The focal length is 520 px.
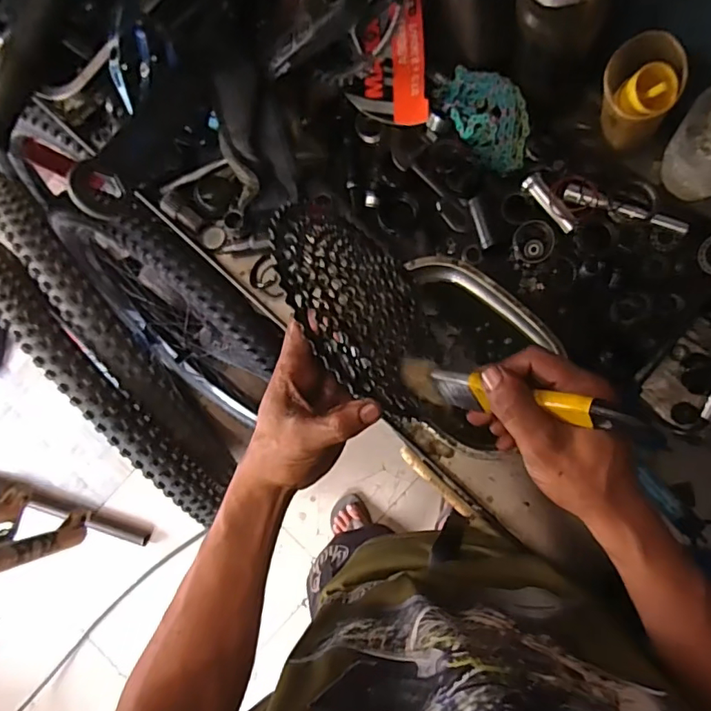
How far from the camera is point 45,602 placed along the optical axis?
152.6cm

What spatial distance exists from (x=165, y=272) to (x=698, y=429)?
764 mm

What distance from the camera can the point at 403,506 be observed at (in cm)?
135.8

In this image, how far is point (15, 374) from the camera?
64.69 inches

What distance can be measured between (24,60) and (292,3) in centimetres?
26.6

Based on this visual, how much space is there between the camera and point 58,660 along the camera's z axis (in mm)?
1510

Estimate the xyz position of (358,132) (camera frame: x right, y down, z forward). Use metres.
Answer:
(0.008, -0.240, 0.599)

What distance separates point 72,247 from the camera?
1120 millimetres

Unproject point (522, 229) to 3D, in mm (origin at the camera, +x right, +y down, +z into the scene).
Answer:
(175, -129, 537)

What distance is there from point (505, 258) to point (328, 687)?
42.6 cm

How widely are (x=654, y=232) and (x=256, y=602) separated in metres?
0.51

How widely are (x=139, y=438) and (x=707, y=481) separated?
77.1 cm

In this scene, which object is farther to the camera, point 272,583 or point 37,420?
point 37,420

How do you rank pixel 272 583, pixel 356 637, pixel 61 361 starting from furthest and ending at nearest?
pixel 272 583, pixel 61 361, pixel 356 637

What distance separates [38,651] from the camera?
1.52 m

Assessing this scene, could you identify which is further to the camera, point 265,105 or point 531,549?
point 265,105

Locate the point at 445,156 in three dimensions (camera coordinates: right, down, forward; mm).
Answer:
(99, -207, 565)

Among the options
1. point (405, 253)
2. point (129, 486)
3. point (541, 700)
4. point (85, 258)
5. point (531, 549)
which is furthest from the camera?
point (129, 486)

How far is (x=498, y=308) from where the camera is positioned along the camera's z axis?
20.45 inches

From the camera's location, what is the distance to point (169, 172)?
62.0 cm

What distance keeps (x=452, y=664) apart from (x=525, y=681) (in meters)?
0.04

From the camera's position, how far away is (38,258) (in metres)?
0.85

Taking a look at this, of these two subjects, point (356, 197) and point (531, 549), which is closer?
point (531, 549)
